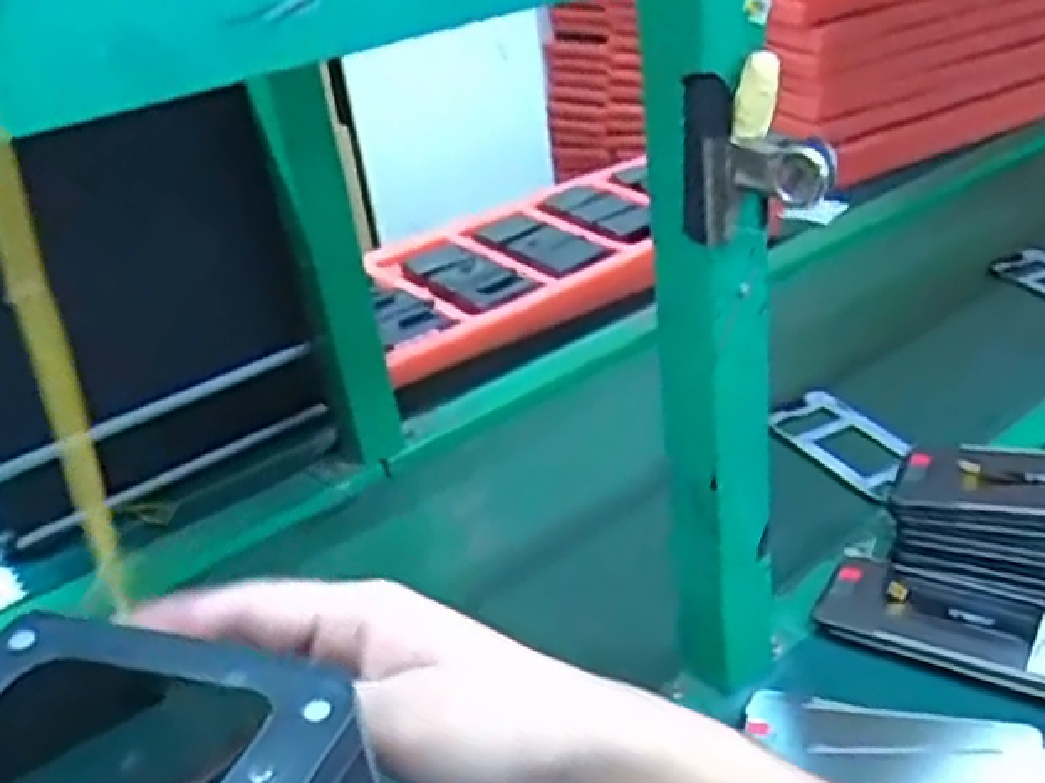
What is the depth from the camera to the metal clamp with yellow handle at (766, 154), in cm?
47.9
